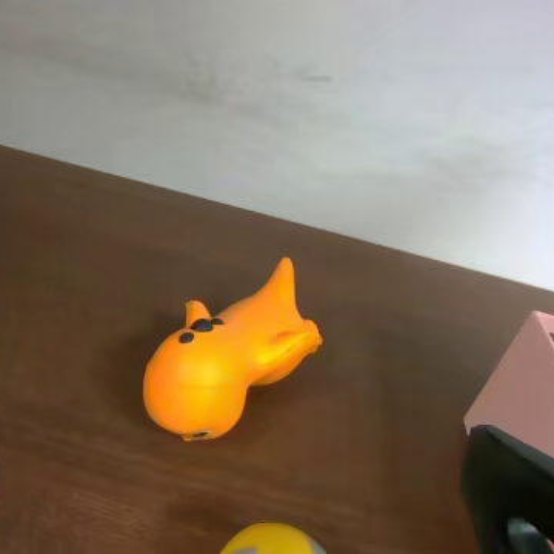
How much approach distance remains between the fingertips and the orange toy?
7.0 in
